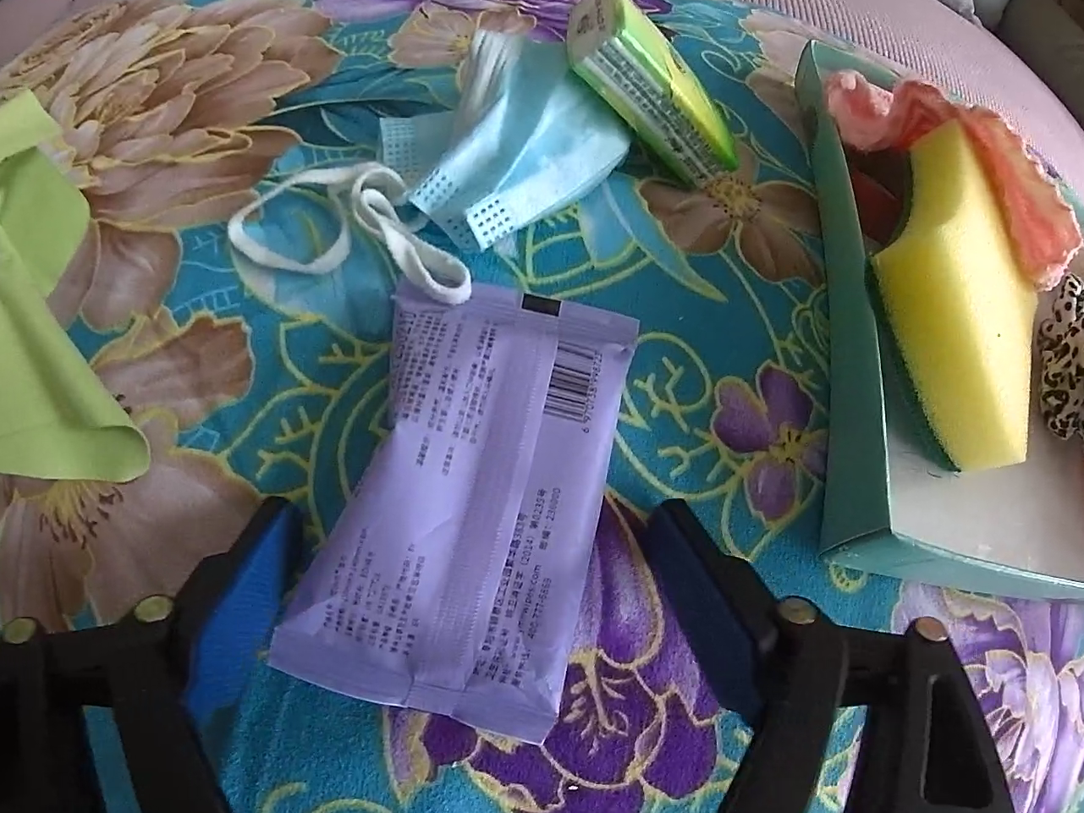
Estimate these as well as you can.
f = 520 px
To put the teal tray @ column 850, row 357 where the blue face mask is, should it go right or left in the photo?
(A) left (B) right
(A)
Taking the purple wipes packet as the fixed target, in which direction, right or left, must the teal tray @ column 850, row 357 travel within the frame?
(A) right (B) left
(B)
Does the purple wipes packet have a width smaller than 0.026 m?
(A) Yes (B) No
(B)
